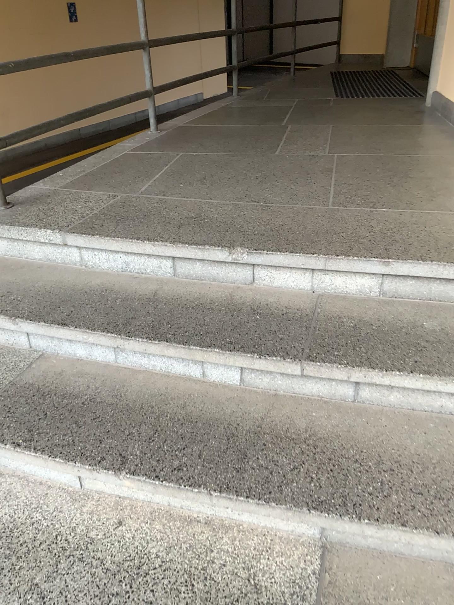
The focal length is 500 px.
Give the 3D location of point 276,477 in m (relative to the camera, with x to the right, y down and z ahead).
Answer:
(0.11, 0.41, 1.13)

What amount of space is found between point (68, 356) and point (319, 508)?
88 cm

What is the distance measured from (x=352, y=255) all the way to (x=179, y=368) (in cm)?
59

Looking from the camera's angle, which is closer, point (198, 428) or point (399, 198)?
point (198, 428)

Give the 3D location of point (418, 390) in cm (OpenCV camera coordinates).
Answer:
(46, 23, 121)

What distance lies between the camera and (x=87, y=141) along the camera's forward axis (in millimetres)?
2482

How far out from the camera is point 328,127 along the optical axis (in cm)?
298

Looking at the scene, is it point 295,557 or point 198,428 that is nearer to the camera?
point 295,557

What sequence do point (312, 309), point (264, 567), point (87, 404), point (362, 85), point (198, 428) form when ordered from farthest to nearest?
point (362, 85)
point (312, 309)
point (87, 404)
point (198, 428)
point (264, 567)

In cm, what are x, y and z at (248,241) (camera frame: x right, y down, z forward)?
(7, -17, 158)

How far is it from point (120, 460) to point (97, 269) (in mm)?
758

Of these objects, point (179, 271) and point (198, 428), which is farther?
point (179, 271)

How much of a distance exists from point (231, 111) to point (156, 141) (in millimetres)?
1006

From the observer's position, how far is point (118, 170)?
2.32m

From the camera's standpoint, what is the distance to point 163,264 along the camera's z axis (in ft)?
5.51

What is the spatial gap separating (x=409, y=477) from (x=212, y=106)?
10.7ft

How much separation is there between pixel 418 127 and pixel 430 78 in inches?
27.1

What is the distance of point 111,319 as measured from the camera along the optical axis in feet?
4.85

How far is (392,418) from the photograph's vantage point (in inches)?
50.3

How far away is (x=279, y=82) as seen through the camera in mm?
4895

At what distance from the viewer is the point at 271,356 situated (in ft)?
4.27

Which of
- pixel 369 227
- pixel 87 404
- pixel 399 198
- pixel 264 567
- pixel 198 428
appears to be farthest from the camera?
pixel 399 198

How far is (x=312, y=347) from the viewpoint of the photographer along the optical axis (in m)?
1.31
